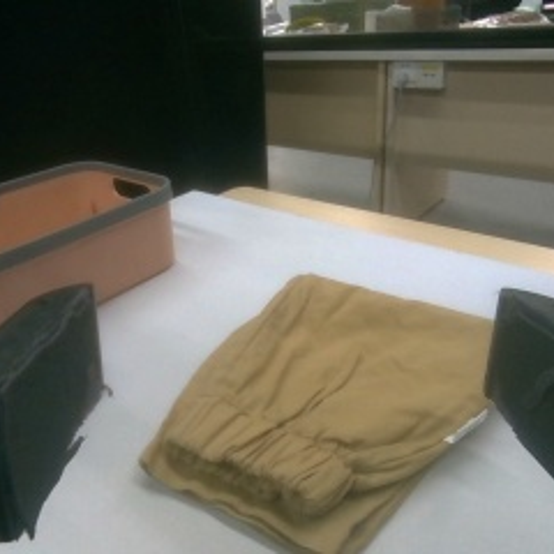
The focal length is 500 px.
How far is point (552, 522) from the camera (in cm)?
25.1
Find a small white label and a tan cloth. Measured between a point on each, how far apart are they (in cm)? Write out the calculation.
Small white label: pixel (478, 418), depth ≈ 28.3 cm
Tan cloth: pixel (319, 409), depth ≈ 30.5 cm
Offset across the image ≈ 8.7 cm
Depth offset = 30.5 - 28.3 = 2.2 cm
Total distance = √(offset across the image² + depth offset²) = √(8.7² + 2.2²) = 9.0 cm
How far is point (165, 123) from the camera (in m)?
1.38
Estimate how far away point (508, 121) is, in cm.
157.7
